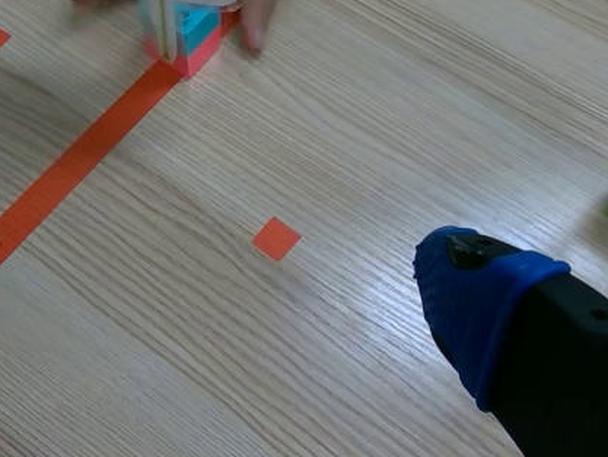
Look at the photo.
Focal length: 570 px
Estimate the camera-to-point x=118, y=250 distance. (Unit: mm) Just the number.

302

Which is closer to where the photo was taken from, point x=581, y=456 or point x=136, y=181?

point x=581, y=456

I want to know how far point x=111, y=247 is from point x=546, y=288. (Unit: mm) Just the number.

257

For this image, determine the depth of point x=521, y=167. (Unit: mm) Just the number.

362

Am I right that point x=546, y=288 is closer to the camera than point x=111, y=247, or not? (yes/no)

yes

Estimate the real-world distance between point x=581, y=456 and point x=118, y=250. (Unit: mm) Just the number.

264

